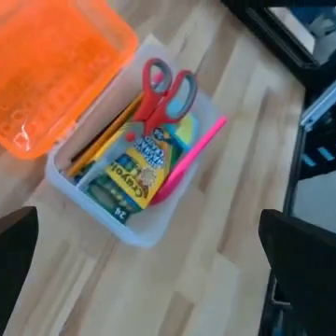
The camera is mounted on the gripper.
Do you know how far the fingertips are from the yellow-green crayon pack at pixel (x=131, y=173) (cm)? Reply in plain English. From the end effector fingertips to the yellow-green crayon pack at pixel (x=131, y=173) it is 19.8 cm.
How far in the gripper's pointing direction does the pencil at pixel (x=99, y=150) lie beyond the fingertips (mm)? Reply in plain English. The gripper's remaining advance to be level with the pencil at pixel (x=99, y=150) is 201 mm.
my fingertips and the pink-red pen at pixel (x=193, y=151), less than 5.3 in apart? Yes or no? No
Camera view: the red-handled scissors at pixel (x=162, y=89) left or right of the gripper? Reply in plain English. Compared with the jaws, the red-handled scissors at pixel (x=162, y=89) is off to the right.
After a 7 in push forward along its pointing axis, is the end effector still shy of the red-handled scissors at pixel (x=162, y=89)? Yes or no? Yes
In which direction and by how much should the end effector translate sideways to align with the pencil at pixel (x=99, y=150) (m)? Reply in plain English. Compared with the fingertips, the pencil at pixel (x=99, y=150) sits off to the side by 0.040 m to the left.
